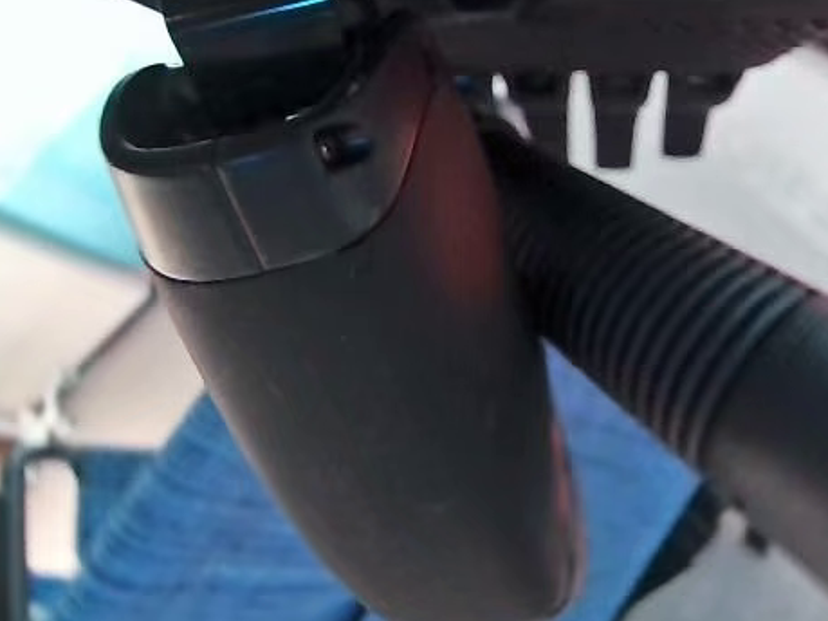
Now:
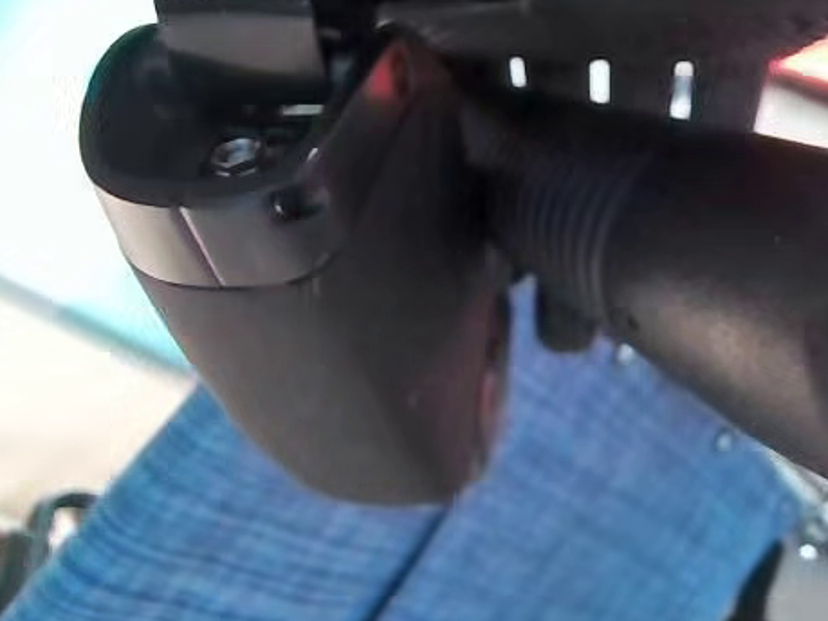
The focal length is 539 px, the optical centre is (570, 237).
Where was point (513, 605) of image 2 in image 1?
hidden
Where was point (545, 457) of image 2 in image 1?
hidden
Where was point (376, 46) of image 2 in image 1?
on the gripper
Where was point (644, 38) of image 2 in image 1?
on the gripper
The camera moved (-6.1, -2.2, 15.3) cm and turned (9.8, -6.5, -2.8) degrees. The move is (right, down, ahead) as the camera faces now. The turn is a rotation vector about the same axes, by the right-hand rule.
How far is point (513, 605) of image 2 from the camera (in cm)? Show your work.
Match in image 1: hidden, so can't triangulate
Estimated depth ≈ 22.7 cm
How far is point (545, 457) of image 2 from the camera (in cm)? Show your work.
Match in image 1: hidden, so can't triangulate
Estimated depth ≈ 22.3 cm
